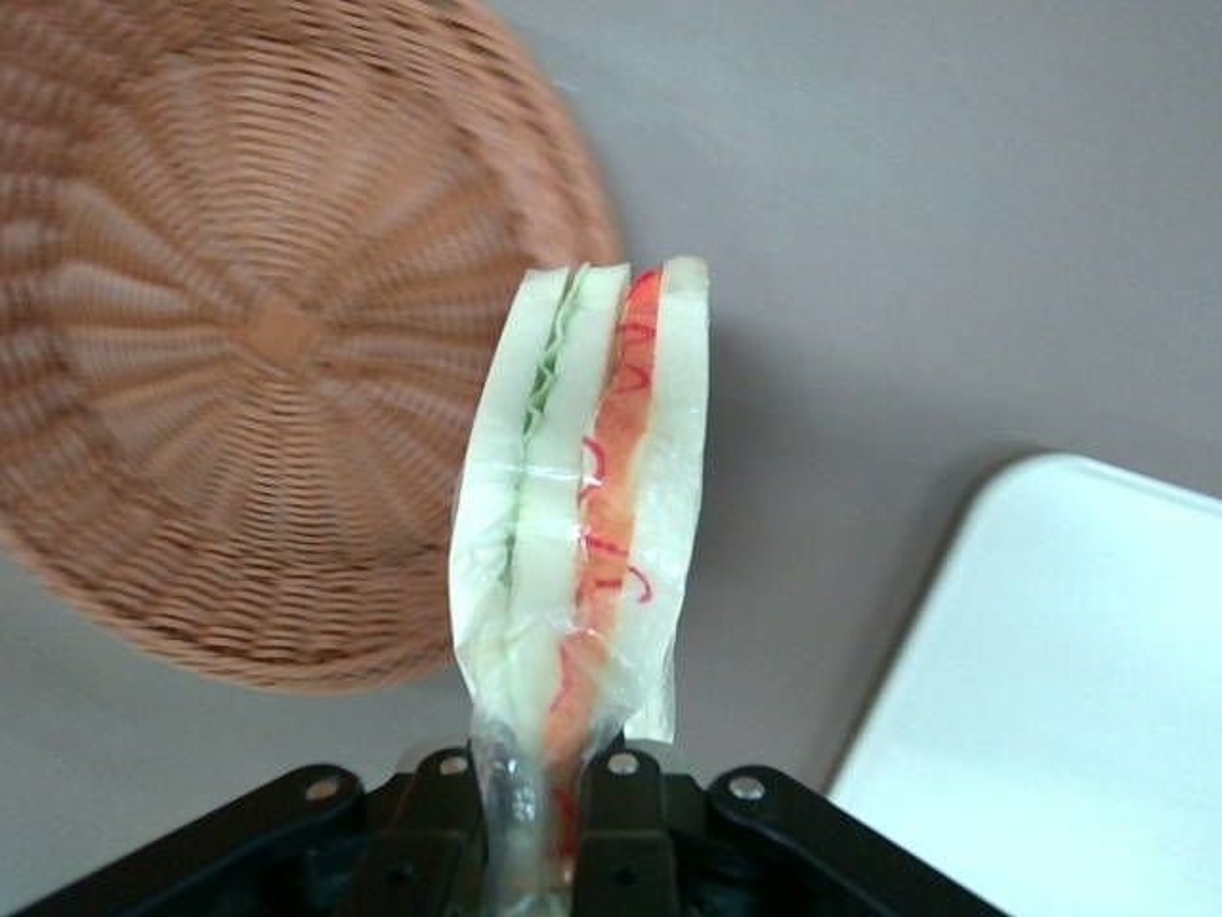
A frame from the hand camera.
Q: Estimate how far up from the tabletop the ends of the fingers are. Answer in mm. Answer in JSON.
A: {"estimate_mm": 172}
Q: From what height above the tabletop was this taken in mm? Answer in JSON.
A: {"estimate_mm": 310}
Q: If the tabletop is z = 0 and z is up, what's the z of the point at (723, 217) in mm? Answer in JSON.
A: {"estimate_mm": 0}
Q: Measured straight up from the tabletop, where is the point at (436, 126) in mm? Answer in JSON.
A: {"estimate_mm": 15}
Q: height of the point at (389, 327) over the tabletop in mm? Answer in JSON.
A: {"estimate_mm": 16}
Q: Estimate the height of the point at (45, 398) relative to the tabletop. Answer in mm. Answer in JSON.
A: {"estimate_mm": 23}
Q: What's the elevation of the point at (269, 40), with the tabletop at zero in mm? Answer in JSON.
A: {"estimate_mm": 15}
